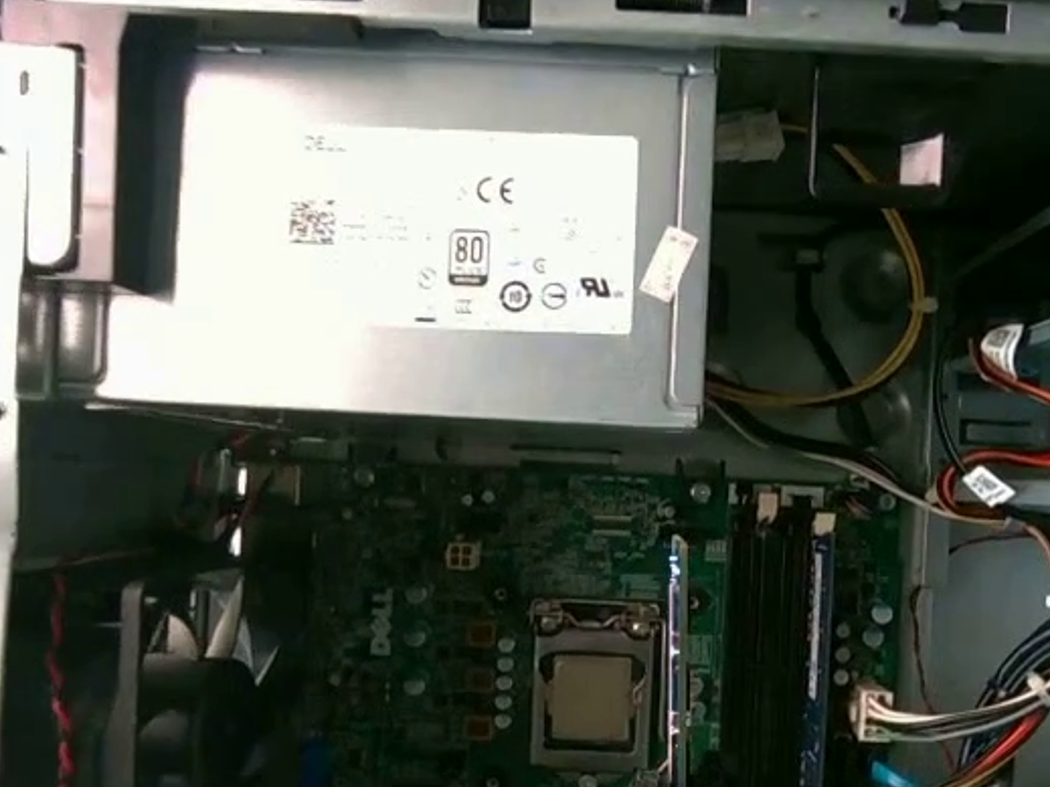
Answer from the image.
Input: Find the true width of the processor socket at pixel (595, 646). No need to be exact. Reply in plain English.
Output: 0.04 metres wide.
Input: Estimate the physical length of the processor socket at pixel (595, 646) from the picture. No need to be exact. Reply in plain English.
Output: 0.07 metres or so.
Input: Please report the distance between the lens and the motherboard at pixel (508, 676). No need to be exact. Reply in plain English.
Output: Estimated at 0.31 metres.
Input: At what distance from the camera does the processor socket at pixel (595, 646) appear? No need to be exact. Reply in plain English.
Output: I'd say 0.31 metres.
